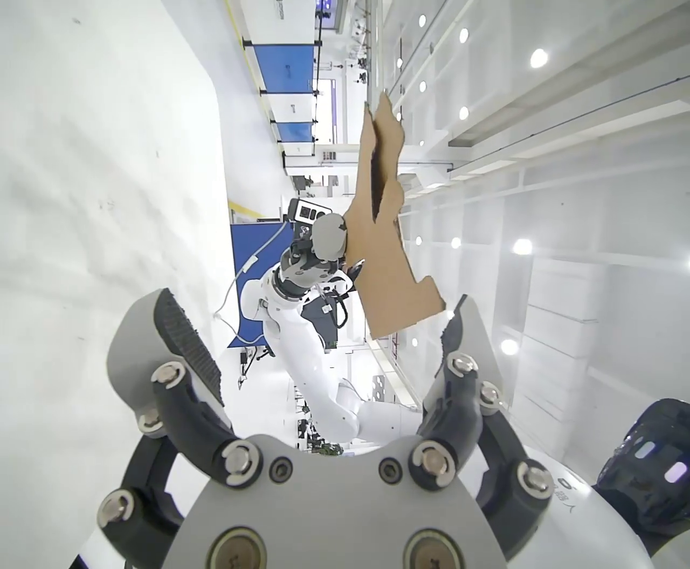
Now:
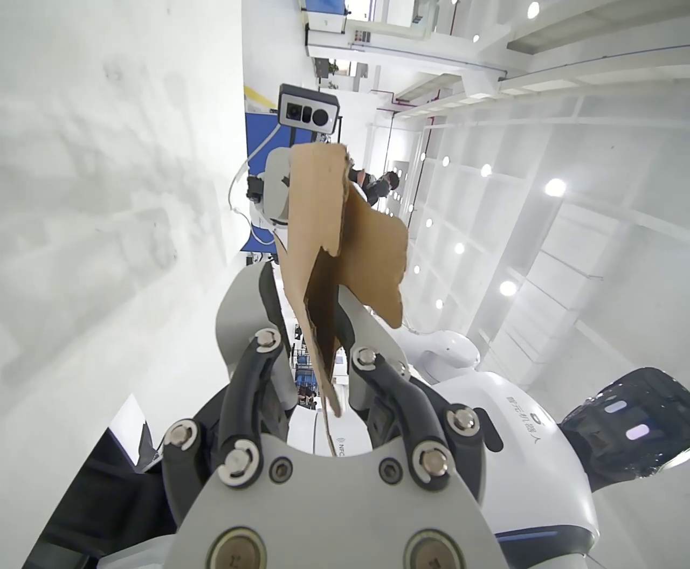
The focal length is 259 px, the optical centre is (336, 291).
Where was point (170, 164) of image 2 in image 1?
[157, 274]
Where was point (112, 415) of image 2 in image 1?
[83, 542]
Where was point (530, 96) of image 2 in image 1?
[477, 178]
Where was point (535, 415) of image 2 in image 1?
[563, 479]
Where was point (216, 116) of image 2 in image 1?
[203, 230]
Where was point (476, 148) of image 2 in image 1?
[443, 226]
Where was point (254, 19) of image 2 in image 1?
[239, 152]
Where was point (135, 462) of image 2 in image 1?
out of view
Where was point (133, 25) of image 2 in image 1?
[126, 166]
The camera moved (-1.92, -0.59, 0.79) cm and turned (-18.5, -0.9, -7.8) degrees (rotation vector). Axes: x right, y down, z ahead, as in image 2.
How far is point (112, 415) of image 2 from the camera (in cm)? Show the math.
Same point in image 1: (83, 542)
Lens distortion: too large to triangulate
Estimated depth ~ 22.6 cm
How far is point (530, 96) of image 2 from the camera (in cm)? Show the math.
Same point in image 1: (477, 178)
Lens distortion: too large to triangulate
Estimated depth ~ 415.4 cm
